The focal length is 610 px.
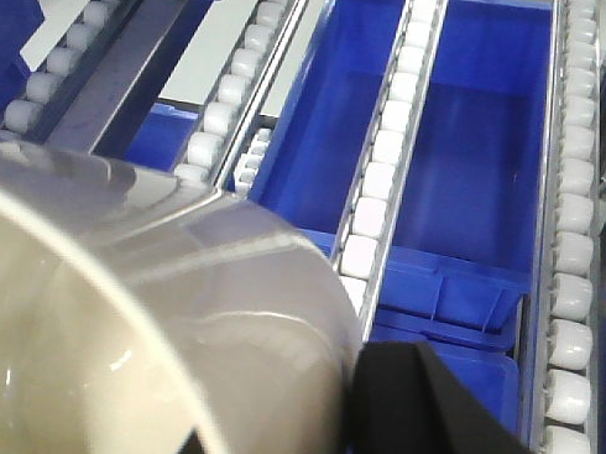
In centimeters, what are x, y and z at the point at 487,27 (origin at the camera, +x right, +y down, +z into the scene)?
(28.4, -30.6, 93.7)

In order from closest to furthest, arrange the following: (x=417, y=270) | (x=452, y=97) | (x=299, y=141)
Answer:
(x=417, y=270) < (x=299, y=141) < (x=452, y=97)

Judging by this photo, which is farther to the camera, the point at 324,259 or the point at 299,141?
the point at 299,141

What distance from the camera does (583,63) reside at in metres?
0.543

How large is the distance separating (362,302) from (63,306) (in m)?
0.294

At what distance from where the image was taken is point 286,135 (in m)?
0.817

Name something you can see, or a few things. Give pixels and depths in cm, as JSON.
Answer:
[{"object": "white bin", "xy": [119, 351], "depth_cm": 15.7}]

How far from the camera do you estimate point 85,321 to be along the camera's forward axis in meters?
0.157

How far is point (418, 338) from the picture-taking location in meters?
0.775

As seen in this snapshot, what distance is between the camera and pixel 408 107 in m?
0.529

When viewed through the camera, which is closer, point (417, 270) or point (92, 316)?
point (92, 316)

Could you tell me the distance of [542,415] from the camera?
1.251 ft

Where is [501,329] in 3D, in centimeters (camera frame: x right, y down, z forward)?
(23.8, 12.3, 73.3)

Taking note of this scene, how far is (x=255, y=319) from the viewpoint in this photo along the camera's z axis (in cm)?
8.4

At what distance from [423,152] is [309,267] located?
87.2 centimetres

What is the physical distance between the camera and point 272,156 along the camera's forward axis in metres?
0.776

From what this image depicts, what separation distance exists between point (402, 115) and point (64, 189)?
0.465 metres

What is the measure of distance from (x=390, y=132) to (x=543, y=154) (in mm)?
128
